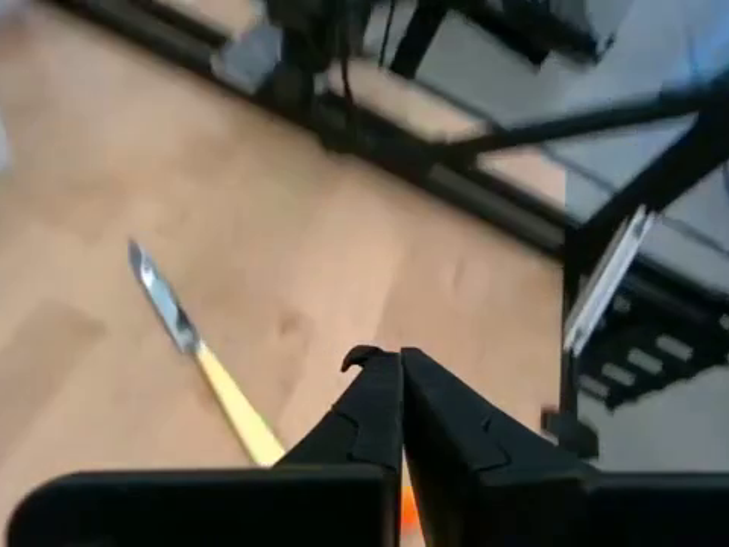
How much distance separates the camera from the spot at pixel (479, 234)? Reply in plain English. The scene depth at the spot at pixel (479, 234) is 21.4 in.
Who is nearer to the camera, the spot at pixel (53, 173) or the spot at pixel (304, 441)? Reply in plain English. In the depth comparison of the spot at pixel (53, 173) and the spot at pixel (304, 441), the closer one is the spot at pixel (304, 441).
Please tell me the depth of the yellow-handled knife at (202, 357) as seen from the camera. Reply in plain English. From where the picture was taken, the yellow-handled knife at (202, 357) is about 13.7 in away.
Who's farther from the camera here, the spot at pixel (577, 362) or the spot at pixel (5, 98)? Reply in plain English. Of the spot at pixel (577, 362) and the spot at pixel (5, 98), the one with the larger depth is the spot at pixel (577, 362).
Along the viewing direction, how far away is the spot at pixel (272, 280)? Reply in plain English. The distance from the camera to the spot at pixel (272, 280) comes out to 16.3 in.
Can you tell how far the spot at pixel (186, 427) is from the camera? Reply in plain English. As far as I can tell, the spot at pixel (186, 427) is 12.7 in from the camera.
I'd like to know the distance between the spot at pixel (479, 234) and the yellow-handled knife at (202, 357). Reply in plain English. The real-world distance between the spot at pixel (479, 234) and the yellow-handled knife at (202, 357) is approximately 12.9 in.
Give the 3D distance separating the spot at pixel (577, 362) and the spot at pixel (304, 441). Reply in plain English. Measured point to point, the spot at pixel (577, 362) and the spot at pixel (304, 441) are 19.3 in apart.
